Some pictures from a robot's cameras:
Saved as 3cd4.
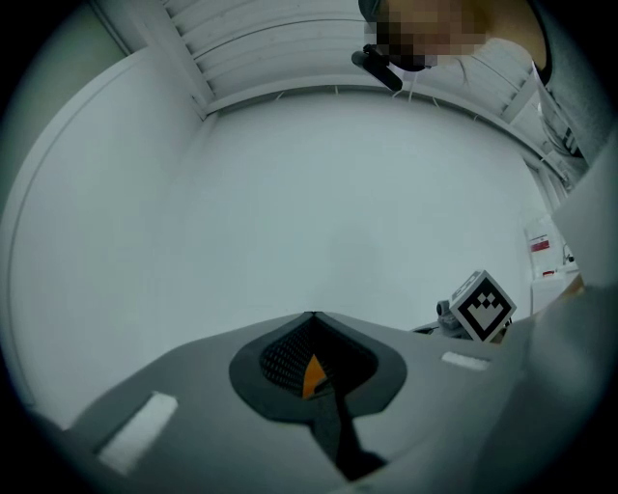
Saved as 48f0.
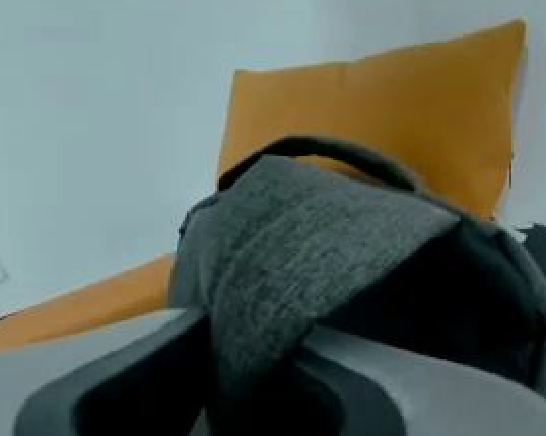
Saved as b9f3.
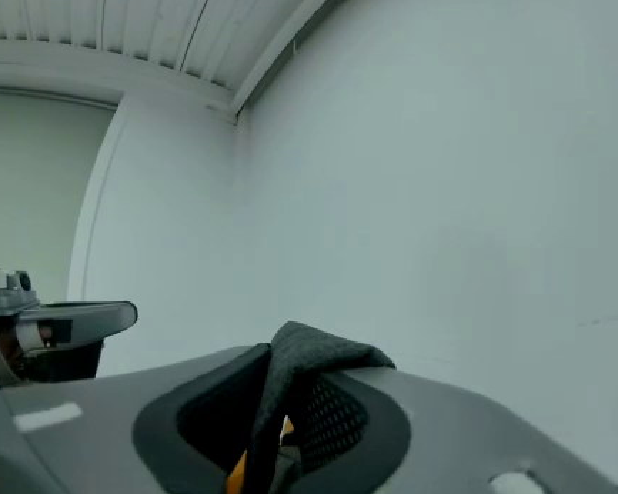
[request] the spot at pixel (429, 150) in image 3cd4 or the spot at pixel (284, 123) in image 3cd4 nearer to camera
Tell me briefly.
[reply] Closer: the spot at pixel (429, 150) in image 3cd4
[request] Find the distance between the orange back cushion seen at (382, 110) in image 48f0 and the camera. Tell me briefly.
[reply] Roughly 9.9in.
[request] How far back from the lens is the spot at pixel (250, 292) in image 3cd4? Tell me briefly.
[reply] Close to 24.9in.
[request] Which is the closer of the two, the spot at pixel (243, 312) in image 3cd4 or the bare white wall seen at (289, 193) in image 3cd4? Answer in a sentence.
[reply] The spot at pixel (243, 312) in image 3cd4 is closer to the camera.
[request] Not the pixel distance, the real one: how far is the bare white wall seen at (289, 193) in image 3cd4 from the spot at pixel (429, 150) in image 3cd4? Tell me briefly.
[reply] ~39.4in
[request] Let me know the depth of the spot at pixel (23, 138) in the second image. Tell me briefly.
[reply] Estimated at 35.6in.
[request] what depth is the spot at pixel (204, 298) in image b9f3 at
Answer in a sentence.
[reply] I'd say 49.3in.
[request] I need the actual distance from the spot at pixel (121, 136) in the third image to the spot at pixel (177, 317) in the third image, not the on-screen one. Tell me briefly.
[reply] About 49.8in apart.
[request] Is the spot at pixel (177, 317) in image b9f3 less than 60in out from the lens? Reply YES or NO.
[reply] YES
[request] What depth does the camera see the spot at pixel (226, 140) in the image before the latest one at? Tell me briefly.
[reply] 17.9in or so.
